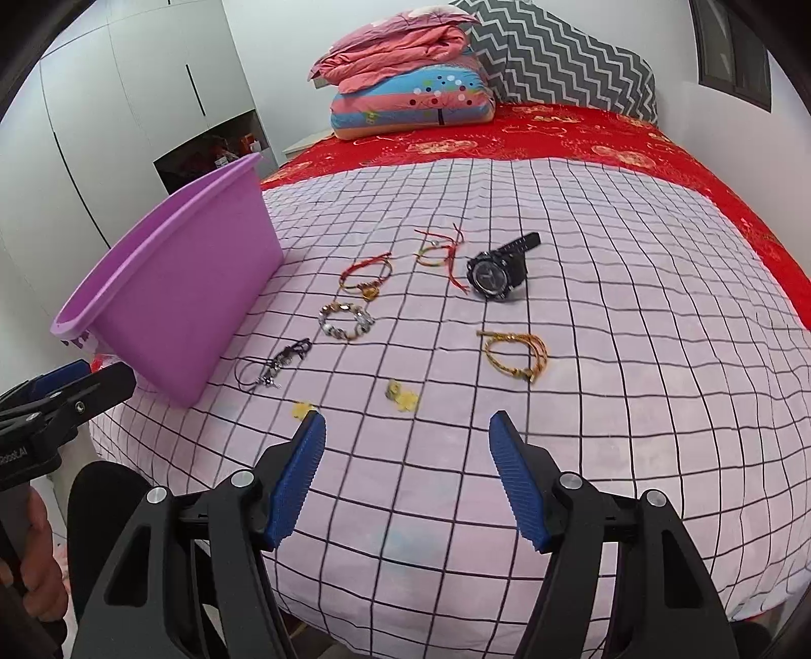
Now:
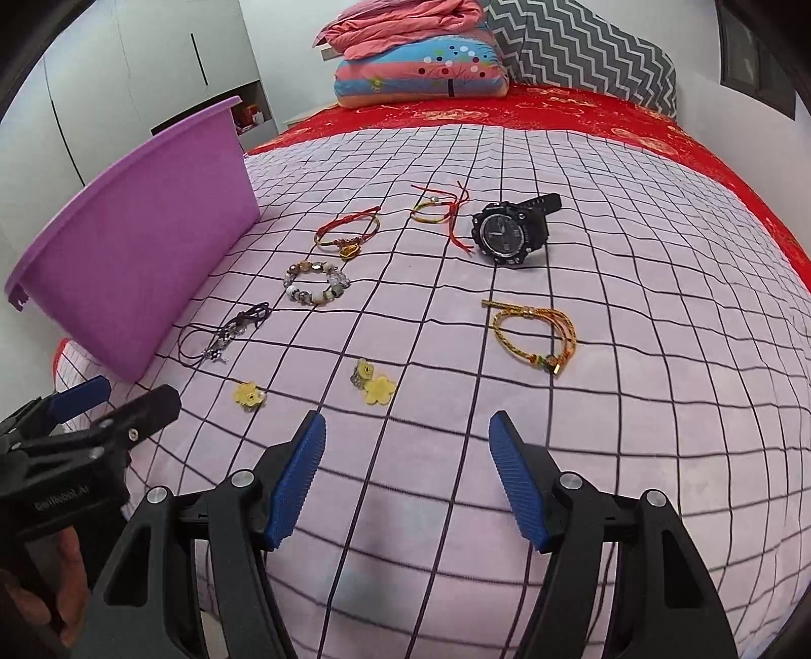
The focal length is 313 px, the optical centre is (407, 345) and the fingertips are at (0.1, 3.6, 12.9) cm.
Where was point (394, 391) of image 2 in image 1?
[417, 401]
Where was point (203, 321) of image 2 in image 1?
[253, 354]
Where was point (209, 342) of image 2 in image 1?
[260, 372]
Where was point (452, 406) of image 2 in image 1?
[459, 409]
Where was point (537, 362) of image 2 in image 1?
[517, 374]
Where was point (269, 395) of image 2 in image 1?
[322, 410]
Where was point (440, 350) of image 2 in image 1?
[448, 370]
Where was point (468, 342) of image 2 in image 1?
[467, 363]
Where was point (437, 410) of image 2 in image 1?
[448, 412]
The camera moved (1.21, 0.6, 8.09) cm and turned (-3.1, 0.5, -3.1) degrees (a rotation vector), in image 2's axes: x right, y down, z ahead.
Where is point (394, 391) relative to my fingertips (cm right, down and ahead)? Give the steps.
Same point in image 1: (417, 401)
Lens distortion: small
With the camera's turn undone = (417, 401) rotated by (3.1, -0.5, 3.1) degrees = (412, 384)
Shift in x = 412 - 394 = 18 px
Pixels from centre = 412 - 407 = 5 px
Depth = (focal length * move right - pixels from centre * move ahead) / shift = (313 * 1.21 - 5 * 8.09) / 18 = (378.73 - 40.45) / 18 = 338.28 / 18 = 18.8 cm
Right of the camera = (x - centre x) * depth / focal length = (394 - 407) * 18.8 / 313 = -0.8 cm
Down from the camera = (y - centre y) * depth / focal length = (391 - 345) * 18.8 / 313 = 2.8 cm
Offset = (right, down, depth) - fingertips = (-0.8, 2.8, 18.8) - (0.1, 3.6, 12.9) = (-0.9, -0.8, 5.9) cm
Would the fingertips close on that exact spot? no
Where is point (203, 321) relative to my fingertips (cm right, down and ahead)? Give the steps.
Same point in image 1: (253, 354)
Lens distortion: too large to triangulate
Depth by eye: about 26.6 cm
Right of the camera: about -20.6 cm
Down from the camera: about -2.4 cm
Offset = (right, down, depth) - fingertips = (-20.6, -2.4, 26.6) - (0.1, 3.6, 12.9) = (-20.7, -6.0, 13.7) cm
Would the fingertips close on that exact spot? no
